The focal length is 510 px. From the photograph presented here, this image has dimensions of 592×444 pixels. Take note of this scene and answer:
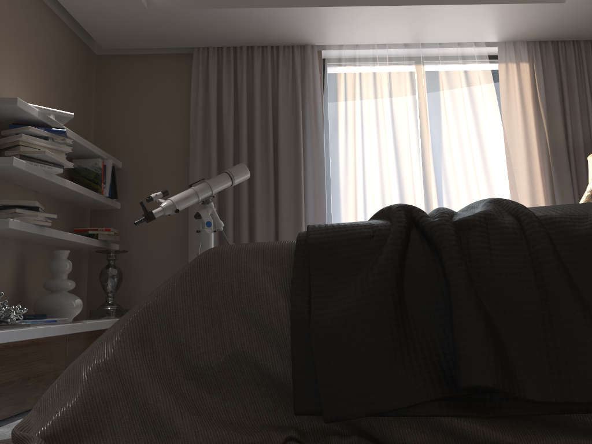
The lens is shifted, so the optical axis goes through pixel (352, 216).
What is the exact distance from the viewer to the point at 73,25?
3781 millimetres

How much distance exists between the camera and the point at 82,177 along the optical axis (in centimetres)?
359

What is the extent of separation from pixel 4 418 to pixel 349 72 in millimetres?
3147

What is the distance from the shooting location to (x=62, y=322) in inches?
111

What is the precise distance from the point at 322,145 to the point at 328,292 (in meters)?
3.41

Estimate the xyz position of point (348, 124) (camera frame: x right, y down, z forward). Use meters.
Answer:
(-0.03, -0.73, 4.02)

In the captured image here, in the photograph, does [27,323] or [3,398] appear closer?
[3,398]

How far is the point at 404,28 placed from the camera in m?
3.90

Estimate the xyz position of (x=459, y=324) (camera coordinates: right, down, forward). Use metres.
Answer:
(0.12, 0.12, 0.56)

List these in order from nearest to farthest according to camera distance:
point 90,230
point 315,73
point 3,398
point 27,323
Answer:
point 3,398
point 27,323
point 90,230
point 315,73

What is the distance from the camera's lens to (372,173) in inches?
157

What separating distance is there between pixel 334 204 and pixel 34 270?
80.9 inches

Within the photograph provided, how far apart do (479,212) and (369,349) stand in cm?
24

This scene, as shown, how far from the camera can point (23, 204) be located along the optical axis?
2.75m

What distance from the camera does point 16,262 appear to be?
301 cm

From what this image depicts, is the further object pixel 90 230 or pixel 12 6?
pixel 90 230

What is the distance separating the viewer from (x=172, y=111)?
4.09 meters

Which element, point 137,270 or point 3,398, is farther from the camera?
point 137,270

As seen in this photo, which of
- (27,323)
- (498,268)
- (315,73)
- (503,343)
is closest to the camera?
(503,343)

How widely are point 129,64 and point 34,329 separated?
98.4 inches

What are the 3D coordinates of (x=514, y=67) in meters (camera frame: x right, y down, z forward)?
(1.34, -1.23, 4.18)

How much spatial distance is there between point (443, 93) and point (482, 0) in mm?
757

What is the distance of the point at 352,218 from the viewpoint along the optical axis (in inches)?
154
